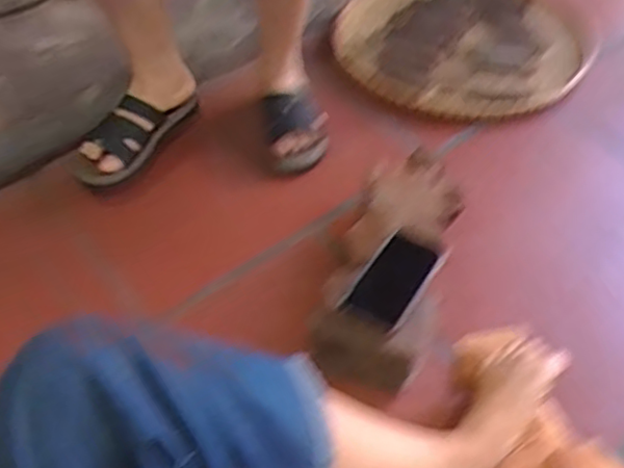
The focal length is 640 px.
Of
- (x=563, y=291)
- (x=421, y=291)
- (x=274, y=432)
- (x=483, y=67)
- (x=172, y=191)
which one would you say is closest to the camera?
(x=274, y=432)

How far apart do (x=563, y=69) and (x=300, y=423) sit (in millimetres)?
940

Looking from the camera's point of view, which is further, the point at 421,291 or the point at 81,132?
the point at 81,132

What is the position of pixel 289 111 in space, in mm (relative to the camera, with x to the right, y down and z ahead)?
(-32, -195, 1025)

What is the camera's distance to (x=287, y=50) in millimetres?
1022

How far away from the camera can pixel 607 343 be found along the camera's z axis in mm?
809

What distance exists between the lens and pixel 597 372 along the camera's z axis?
0.783 m

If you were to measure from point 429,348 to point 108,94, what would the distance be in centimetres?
61.7

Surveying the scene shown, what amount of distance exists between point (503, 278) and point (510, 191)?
16.5cm

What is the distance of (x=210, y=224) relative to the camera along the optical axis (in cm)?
101.2

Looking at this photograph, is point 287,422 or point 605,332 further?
point 605,332

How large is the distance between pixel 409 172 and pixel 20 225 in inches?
21.65

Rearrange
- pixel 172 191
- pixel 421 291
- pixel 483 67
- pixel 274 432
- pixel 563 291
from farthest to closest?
pixel 483 67, pixel 172 191, pixel 563 291, pixel 421 291, pixel 274 432

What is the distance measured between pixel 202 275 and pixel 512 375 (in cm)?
53.5

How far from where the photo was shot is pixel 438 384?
0.759 m

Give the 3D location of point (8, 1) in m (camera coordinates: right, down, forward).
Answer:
(-0.516, -0.403, 1.177)

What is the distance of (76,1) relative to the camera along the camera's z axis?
1263 millimetres

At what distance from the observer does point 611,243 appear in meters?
0.915

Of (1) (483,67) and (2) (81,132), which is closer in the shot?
(2) (81,132)

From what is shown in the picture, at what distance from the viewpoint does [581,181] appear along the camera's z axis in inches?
38.75

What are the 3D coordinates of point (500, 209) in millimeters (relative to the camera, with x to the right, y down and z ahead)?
(280, -36, 915)

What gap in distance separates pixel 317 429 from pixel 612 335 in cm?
49.8

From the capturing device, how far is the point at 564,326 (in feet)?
2.704
